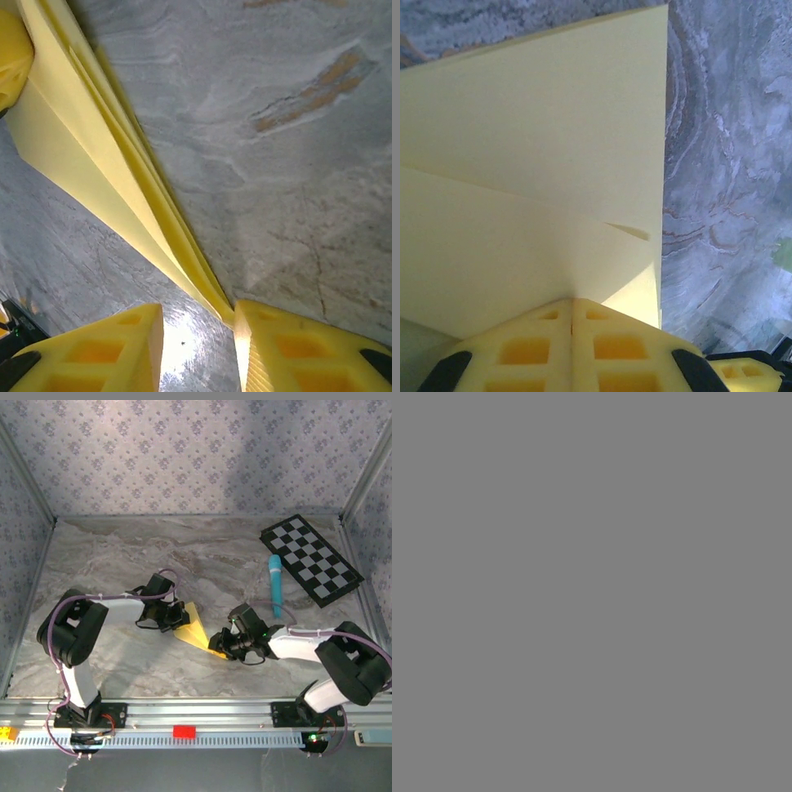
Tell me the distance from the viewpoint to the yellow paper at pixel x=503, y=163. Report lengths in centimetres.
6.4 cm
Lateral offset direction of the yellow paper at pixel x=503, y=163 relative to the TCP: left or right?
left
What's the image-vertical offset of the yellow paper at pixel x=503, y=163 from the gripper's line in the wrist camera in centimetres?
up by 5.0 cm
